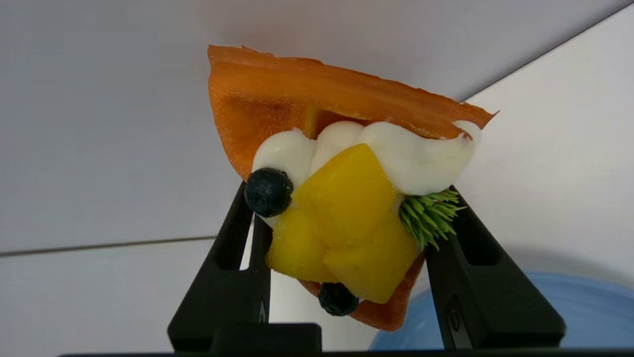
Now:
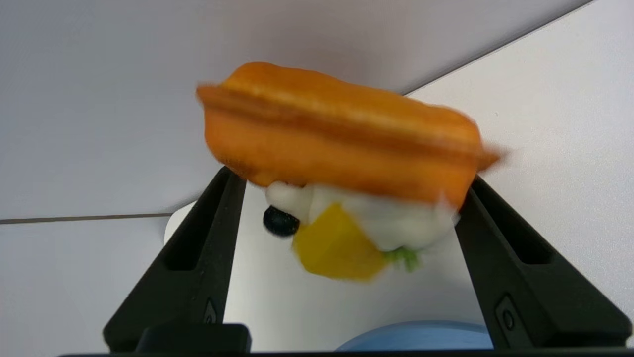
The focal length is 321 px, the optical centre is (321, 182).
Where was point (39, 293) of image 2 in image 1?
[135, 305]
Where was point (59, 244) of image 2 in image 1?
[146, 264]
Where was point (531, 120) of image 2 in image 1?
[560, 126]
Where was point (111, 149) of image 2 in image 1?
[195, 179]
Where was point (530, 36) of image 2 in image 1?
[551, 52]
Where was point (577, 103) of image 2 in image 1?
[602, 107]
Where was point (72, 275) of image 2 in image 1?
[157, 290]
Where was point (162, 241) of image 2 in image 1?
hidden
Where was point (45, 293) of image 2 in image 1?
[139, 305]
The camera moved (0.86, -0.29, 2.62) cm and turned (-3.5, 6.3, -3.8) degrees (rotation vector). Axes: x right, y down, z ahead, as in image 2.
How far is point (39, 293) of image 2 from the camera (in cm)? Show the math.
Same point in image 1: (135, 305)
Lens distortion: small
Without the rotation = (135, 305) rotated by (3.5, -6.3, 3.8) degrees = (81, 277)
Parallax in x = 81 − 39 = 42 px
Pixels from centre = 81 − 321 = -240 px
Depth = (focal length × move right − pixels from centre × move ahead) / parallax = (321 × 0.86 − (-240) × 2.62) / 42 = (276.06 − (-628.8)) / 42 = 904.86 / 42 = 21.5 cm
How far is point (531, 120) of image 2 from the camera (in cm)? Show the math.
Same point in image 1: (560, 126)
Lens distortion: small
Without the rotation = (560, 126) rotated by (3.5, -6.3, 3.8) degrees = (515, 124)
Parallax in x = 515 − 531 = -16 px
Pixels from centre = 515 − 321 = 194 px
Depth = (focal length × move right − pixels from centre × move ahead) / parallax = (321 × 0.86 − 194 × 2.62) / (-16) = (276.06 − 508.28) / (-16) = -232.22 / (-16) = 14.5 cm
